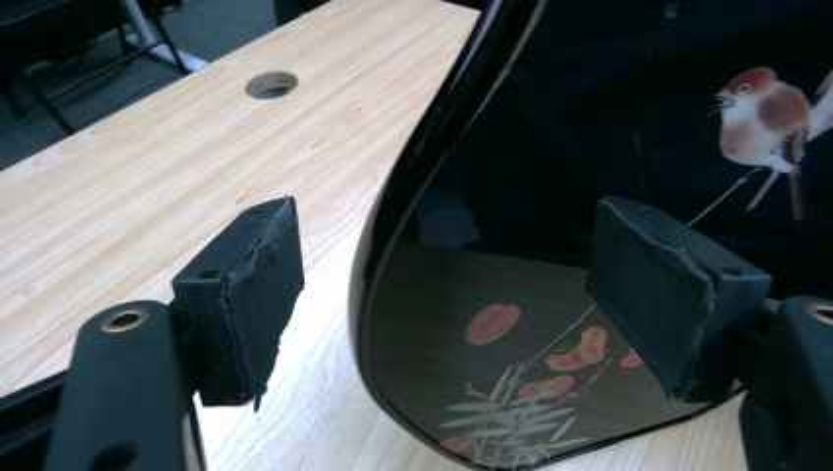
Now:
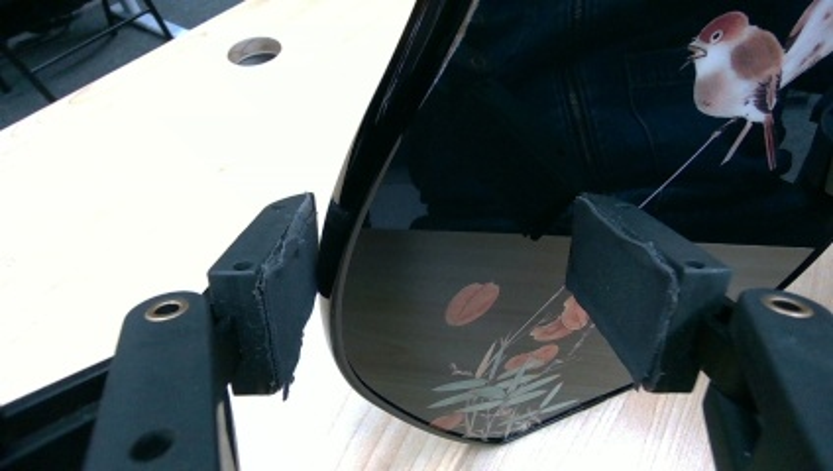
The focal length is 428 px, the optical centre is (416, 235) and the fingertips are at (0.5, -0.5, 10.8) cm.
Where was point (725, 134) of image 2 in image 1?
[751, 182]
